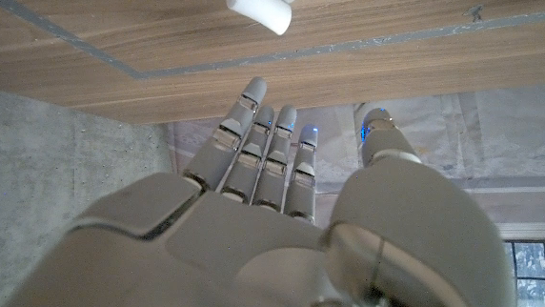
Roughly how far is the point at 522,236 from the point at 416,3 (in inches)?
20.50

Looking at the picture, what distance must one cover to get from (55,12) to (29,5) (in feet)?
0.049

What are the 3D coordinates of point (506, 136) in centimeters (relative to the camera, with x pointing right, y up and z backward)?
(50.9, 3.4, -44.2)

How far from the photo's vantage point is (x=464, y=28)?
23.9 centimetres

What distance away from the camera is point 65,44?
236mm

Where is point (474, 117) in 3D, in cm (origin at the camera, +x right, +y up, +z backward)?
(45.4, 7.4, -46.0)

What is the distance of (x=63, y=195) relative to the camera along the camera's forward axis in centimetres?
41.7

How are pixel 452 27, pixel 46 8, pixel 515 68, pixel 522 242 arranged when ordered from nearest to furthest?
pixel 46 8 < pixel 452 27 < pixel 515 68 < pixel 522 242

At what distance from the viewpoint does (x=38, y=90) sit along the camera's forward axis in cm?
34.4

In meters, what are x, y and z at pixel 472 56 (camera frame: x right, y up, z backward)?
(0.300, 0.134, -0.308)

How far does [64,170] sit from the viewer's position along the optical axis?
42.1cm

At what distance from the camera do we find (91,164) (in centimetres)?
47.4

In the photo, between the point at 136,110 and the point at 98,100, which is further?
the point at 136,110

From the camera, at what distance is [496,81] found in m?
0.414

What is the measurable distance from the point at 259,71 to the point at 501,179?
21.42 inches

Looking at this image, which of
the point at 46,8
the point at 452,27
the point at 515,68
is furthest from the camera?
the point at 515,68

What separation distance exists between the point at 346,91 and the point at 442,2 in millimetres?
222

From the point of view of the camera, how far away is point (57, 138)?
1.359 ft

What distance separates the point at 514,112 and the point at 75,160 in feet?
3.071

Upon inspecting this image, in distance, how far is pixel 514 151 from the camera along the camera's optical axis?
434mm

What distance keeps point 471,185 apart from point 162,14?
0.611 metres

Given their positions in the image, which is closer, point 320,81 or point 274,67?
point 274,67

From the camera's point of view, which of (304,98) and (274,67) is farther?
(304,98)
